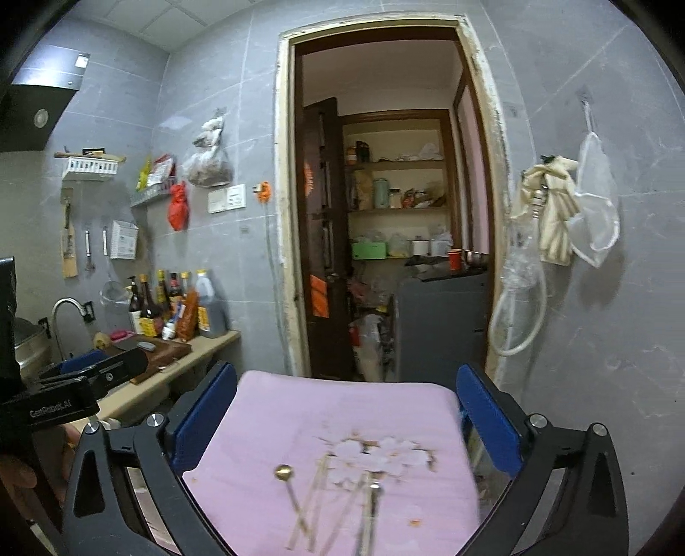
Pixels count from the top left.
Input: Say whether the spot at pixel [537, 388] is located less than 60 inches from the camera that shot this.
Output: yes
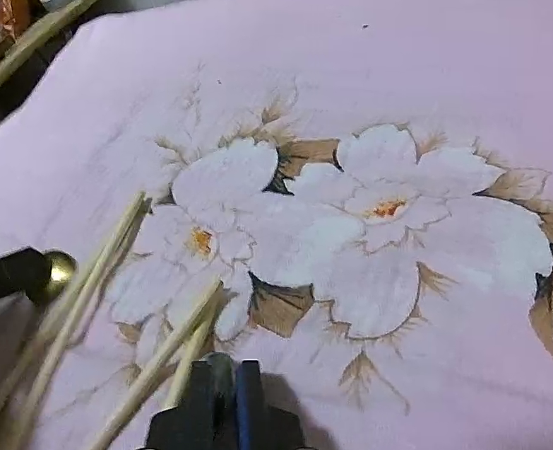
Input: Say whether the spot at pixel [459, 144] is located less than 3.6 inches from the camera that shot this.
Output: no
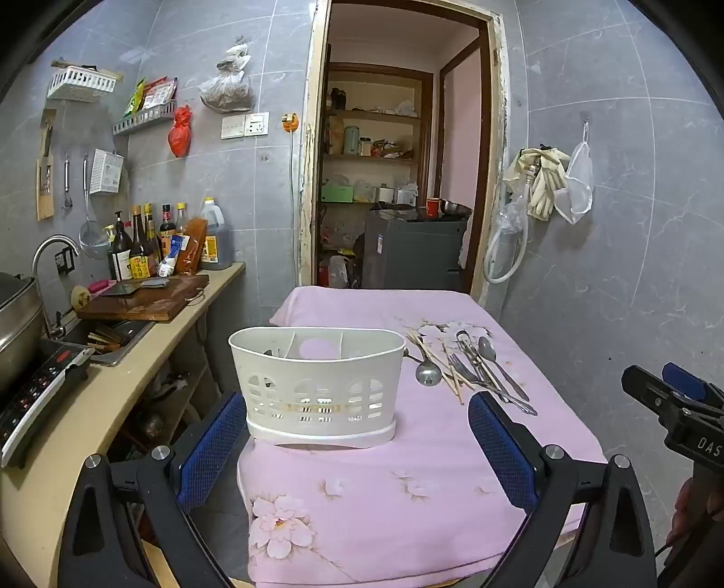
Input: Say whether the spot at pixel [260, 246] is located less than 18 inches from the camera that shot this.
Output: no
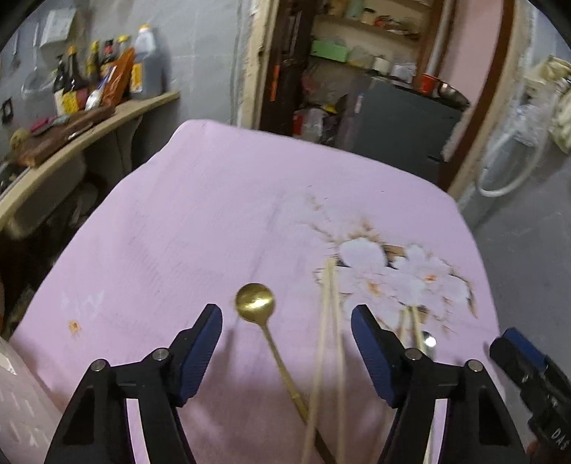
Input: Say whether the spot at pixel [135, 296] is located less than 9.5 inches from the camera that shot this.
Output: yes
